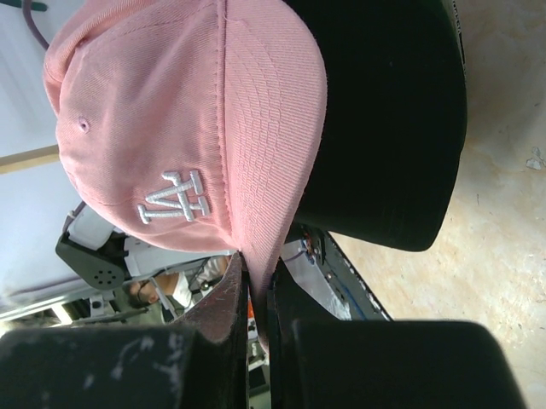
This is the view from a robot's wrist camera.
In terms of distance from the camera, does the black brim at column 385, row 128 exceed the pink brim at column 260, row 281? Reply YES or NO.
YES.
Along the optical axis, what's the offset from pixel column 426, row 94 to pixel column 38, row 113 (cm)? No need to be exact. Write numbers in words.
Fifty-seven centimetres.
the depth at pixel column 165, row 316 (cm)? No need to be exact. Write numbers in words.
Ninety centimetres.
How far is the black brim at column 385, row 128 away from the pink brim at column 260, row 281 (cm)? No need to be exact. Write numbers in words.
Ten centimetres.
